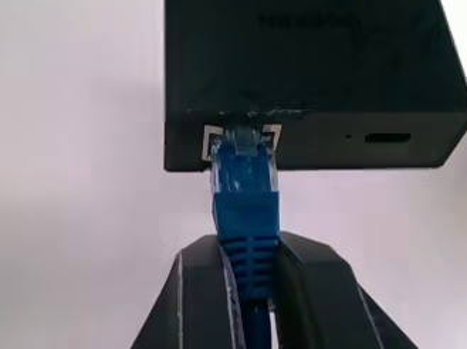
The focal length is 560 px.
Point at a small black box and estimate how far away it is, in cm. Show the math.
Pixel: (310, 53)
Endpoints: (165, 59), (458, 56)
Span in the image = √((458 - 165)² + (59 - 56)²) = 293 px
True span ≈ 5.5 cm
Distance = focal length · true span / span in the image = 560 · 5.5 / 293 = 10.5 cm
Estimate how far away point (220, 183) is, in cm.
9.9
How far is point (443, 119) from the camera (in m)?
0.101
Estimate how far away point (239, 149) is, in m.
0.102
